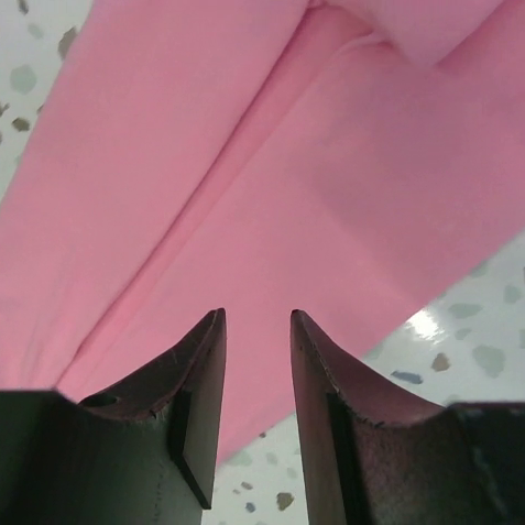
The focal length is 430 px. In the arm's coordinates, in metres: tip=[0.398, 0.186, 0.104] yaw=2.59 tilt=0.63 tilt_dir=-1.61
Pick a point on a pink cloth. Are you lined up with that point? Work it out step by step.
Pink cloth: at (253, 159)
Where the gripper would land if lowered straight down: (316, 248)
Error right in the picture ~ -0.035 m
Error up in the picture ~ 0.045 m
Picture right, in the arm's axes = (cos(yaw), sin(yaw)) = (cos(2.59), sin(2.59)) = (-0.852, 0.524)
Picture up, in the arm's axes = (-sin(yaw), cos(yaw)) = (-0.524, -0.852)
Move = error right * picture right + error up * picture up = -0.035 * (-0.852, 0.524) + 0.045 * (-0.524, -0.852) = (0.006, -0.057) m
Goal = tip + move = (0.398, 0.186) + (0.006, -0.057) = (0.404, 0.129) m
Distance to move = sqrt(0.006**2 + (-0.057)**2) = 0.057 m
Lined up (within 0.02 m)? 0.057 >= 0.02, so no
